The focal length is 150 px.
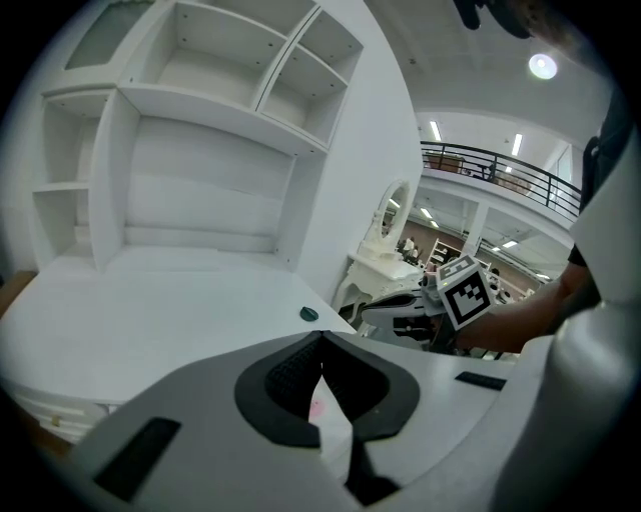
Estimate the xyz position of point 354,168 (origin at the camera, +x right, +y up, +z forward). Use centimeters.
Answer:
(23.4, 60.2, 92.2)

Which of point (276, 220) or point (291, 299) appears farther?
point (276, 220)

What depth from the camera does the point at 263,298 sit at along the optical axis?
0.434 m

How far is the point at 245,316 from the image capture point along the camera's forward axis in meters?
0.343

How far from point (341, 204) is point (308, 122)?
541 mm

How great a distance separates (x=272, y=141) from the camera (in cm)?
50.0

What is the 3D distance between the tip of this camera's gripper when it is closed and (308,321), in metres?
0.324

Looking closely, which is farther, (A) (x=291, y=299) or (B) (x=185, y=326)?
(A) (x=291, y=299)

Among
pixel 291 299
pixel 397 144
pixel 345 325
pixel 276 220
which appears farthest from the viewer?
pixel 397 144

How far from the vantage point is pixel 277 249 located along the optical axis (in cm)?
77.3

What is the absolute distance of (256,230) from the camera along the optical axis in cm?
71.1

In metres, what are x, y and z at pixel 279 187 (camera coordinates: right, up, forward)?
(-0.193, 0.344, 0.692)

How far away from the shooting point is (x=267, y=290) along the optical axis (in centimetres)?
47.9

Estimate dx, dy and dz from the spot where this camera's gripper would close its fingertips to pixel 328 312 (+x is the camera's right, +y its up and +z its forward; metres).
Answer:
(0.020, -0.125, 0.361)

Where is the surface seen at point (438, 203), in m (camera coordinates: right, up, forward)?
(3.867, 1.765, 4.041)

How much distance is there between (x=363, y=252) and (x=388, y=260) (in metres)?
0.409

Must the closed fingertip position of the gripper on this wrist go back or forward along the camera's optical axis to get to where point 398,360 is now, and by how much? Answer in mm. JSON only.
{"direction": "back", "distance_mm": 51}

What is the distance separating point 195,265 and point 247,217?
319 mm

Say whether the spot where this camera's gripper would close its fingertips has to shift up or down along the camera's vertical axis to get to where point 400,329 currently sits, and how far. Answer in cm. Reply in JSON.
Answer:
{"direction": "down", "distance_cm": 5.7}

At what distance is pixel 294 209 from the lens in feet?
2.174

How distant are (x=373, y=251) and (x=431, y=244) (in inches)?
201.95

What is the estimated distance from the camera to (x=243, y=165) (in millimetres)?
548

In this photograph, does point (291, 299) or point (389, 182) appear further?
point (389, 182)

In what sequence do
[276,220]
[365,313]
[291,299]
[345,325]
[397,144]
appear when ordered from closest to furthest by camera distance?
[365,313] → [345,325] → [291,299] → [276,220] → [397,144]

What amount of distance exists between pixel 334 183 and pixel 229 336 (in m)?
0.917

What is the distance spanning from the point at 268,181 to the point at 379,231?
110.9 cm

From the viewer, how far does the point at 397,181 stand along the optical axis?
1.283 m
